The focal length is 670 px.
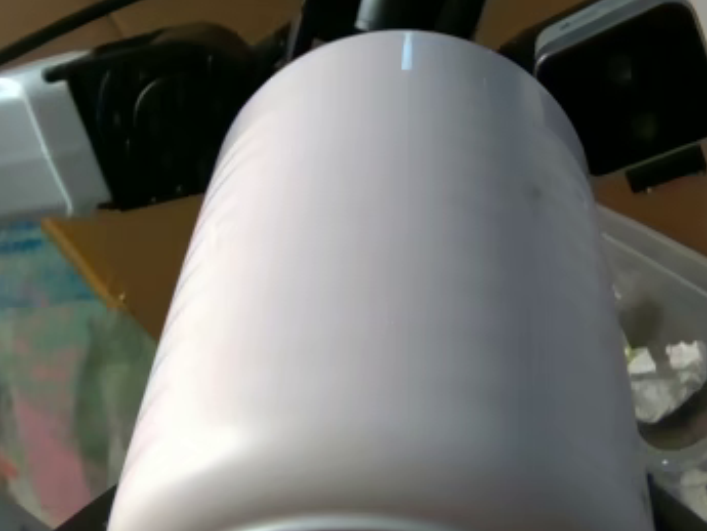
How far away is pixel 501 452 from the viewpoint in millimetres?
64

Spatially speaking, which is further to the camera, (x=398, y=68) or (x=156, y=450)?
(x=398, y=68)

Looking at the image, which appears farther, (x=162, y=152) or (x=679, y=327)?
(x=679, y=327)

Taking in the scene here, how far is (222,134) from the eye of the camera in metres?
0.24

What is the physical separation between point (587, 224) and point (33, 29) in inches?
32.90

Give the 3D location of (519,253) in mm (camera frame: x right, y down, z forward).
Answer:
(21, -2, 84)

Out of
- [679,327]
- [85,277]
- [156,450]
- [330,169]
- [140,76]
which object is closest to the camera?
[156,450]

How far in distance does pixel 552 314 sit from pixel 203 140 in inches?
7.49

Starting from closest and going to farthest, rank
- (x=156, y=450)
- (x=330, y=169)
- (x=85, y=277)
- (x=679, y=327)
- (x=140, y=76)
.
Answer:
(x=156, y=450) < (x=330, y=169) < (x=140, y=76) < (x=679, y=327) < (x=85, y=277)

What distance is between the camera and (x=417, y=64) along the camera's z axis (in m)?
0.11

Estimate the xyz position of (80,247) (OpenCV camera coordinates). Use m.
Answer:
(-0.357, -0.024, 0.877)

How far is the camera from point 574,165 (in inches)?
4.26

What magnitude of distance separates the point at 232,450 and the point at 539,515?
0.03m

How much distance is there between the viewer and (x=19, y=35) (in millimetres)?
778

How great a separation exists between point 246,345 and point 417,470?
2.3 centimetres

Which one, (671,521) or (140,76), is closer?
(671,521)

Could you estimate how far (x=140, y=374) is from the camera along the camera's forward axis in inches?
38.35

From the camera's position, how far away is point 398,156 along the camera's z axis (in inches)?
3.62

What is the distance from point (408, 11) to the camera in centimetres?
23.4

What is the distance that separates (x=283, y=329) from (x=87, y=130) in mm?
197

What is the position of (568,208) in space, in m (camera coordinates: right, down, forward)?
(0.032, -0.008, 0.098)

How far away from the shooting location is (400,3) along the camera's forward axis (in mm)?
234

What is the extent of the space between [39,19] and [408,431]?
33.79 inches
